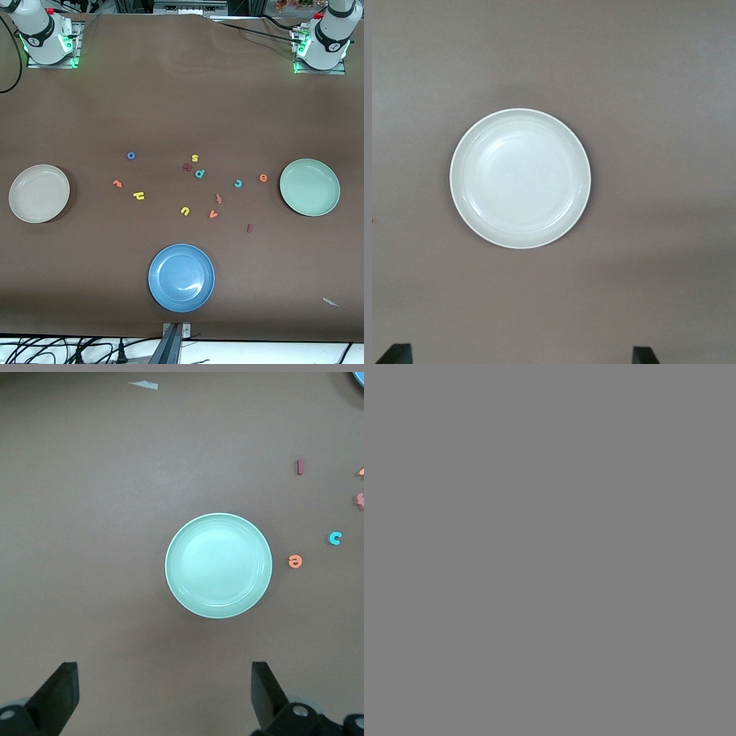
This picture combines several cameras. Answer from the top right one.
Based on the wrist camera, what up or down move of the end effector aligns it with the beige plate at x=520, y=179?
Answer: up 0.073 m
Do I correct left or right to get aligned with the beige plate at x=520, y=179?
Answer: left
How far ahead of your fingertips is the beige plate at x=520, y=179, counting only the way the gripper faces?
Answer: roughly 0.394 m
